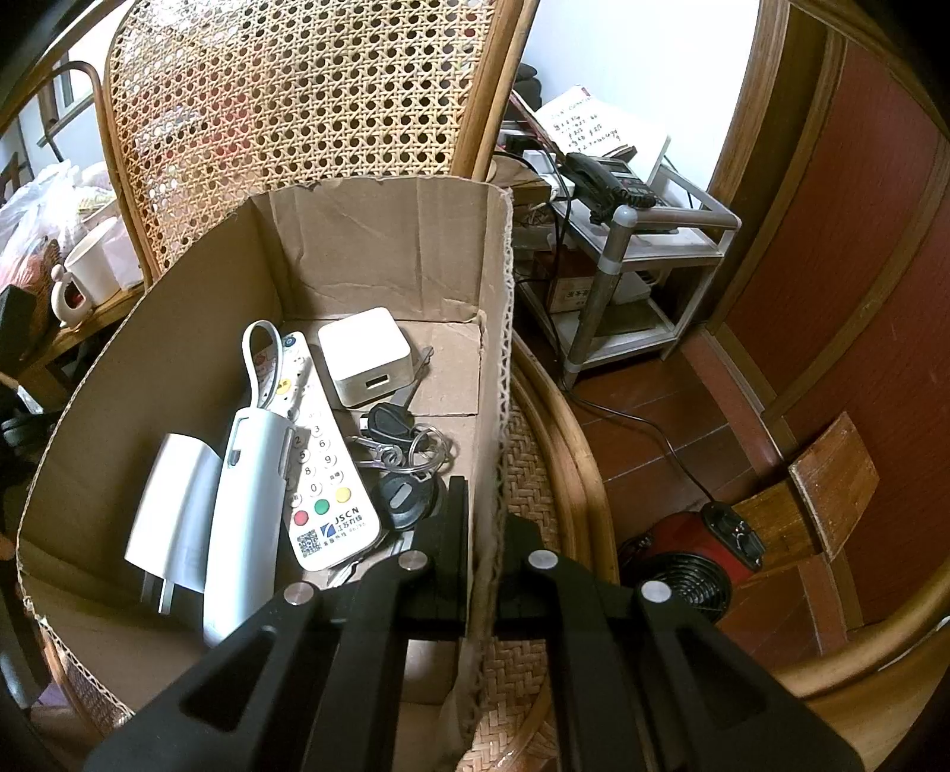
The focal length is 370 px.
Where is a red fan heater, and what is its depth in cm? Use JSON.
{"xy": [695, 553], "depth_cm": 41.1}
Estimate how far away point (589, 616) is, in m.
0.060
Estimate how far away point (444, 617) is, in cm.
6.7
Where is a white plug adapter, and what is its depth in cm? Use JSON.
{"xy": [173, 511], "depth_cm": 10.4}
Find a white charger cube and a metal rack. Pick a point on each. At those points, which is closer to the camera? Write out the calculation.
White charger cube: at (366, 357), depth ~ 19.1 cm
Metal rack: at (630, 262), depth ~ 49.5 cm
Depths: 19.1 < 49.5
Answer: white charger cube
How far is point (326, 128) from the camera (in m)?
0.203
